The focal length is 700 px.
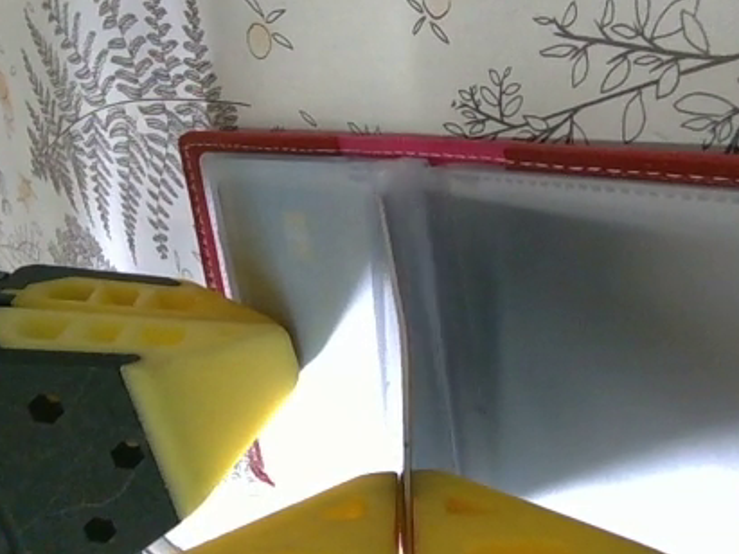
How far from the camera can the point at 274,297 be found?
0.173 meters

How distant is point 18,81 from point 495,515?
26.1 cm

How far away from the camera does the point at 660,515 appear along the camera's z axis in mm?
114

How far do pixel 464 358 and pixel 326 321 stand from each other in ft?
0.130

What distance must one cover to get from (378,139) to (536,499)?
7.5 centimetres

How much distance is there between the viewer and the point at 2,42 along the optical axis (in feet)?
0.875

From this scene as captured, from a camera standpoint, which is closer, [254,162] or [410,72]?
[410,72]

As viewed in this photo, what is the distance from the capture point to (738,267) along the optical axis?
92mm

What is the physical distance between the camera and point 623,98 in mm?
97

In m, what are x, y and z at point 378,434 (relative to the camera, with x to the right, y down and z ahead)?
(0.002, 0.036, 0.164)

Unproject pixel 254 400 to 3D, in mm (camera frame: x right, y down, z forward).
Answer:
(-25, 27, 157)

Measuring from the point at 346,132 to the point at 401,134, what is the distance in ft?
0.051

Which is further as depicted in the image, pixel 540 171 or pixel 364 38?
pixel 364 38

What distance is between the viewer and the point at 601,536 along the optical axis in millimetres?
72

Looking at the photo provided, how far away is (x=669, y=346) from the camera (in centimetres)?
10.2

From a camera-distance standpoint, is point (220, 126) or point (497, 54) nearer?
point (497, 54)

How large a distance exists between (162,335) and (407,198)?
6.3 centimetres

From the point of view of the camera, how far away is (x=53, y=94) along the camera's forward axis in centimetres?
24.7

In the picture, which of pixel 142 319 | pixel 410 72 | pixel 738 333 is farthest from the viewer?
pixel 142 319

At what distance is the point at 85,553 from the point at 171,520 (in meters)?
0.018

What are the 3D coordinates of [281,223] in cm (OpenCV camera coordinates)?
(-2.0, -1.2, 16.1)

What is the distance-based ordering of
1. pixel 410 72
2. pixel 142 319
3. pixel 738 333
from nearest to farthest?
pixel 738 333 → pixel 410 72 → pixel 142 319

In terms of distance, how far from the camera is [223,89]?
16.9 cm
